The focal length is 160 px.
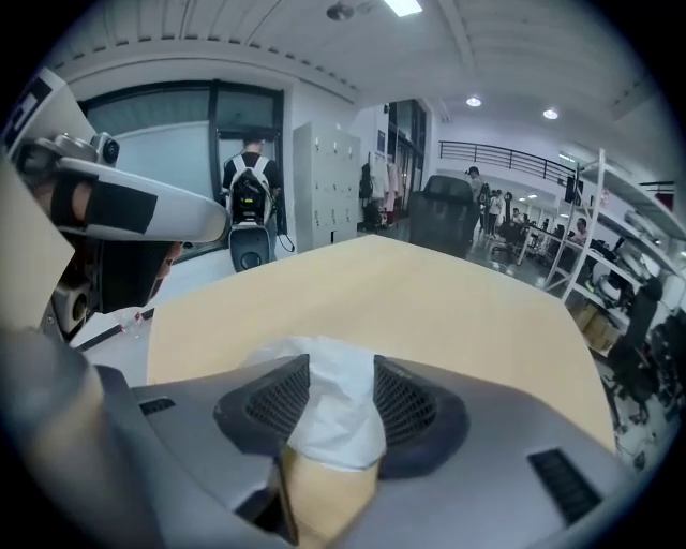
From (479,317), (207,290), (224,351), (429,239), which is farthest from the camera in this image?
(429,239)

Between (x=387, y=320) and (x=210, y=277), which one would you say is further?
(x=210, y=277)

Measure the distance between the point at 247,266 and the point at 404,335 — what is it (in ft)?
4.593

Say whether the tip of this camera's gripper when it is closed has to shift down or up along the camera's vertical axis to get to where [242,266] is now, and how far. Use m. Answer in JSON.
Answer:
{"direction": "up", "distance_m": 0.150}

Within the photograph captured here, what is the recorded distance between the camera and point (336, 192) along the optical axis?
196.9 centimetres

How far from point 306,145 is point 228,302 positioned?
195.6 cm

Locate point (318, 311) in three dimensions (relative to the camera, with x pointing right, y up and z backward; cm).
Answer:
(-4.9, -7.0, -33.1)

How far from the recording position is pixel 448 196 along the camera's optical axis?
88.7 centimetres

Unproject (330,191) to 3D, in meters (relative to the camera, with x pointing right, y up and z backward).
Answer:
(-0.150, 1.087, -1.904)

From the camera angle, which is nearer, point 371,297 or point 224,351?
point 224,351

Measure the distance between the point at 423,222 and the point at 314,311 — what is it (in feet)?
3.354

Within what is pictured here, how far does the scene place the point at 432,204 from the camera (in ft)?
3.121

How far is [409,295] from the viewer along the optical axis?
39.6 cm

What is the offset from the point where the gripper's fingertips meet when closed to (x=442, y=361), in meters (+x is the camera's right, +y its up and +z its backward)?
(0.171, -0.086, -0.119)

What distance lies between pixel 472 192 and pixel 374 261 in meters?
0.907

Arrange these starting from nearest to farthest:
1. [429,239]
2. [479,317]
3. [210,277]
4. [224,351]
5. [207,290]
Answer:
[224,351] < [479,317] < [207,290] < [429,239] < [210,277]

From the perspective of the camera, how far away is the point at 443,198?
35.82 inches

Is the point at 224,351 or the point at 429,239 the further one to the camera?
the point at 429,239

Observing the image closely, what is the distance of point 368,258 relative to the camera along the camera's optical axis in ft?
1.941

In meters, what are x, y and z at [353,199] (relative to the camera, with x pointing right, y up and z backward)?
(0.156, 1.146, -2.258)

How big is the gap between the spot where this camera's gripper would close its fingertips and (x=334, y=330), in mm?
185

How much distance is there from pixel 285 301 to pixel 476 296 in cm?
51.8

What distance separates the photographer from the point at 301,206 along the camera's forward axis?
1912mm

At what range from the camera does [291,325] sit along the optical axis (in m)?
0.291

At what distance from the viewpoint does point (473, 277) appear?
1.624 feet

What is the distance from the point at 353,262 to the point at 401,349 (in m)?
0.357

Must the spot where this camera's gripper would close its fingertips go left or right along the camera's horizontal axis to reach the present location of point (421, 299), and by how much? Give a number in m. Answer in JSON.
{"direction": "right", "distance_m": 0.203}
